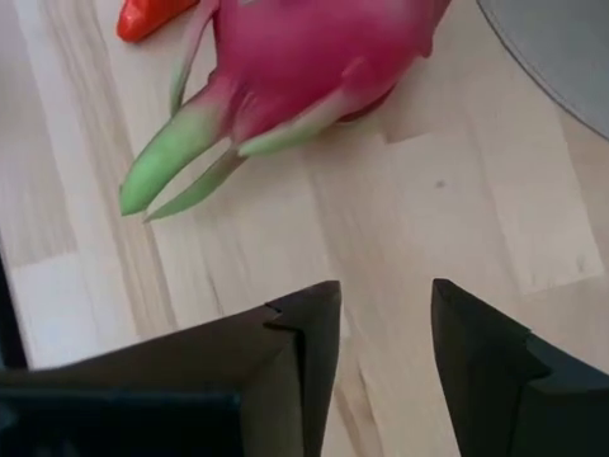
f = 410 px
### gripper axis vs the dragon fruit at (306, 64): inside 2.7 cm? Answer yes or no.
no

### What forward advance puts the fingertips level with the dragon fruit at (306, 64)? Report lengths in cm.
6.8

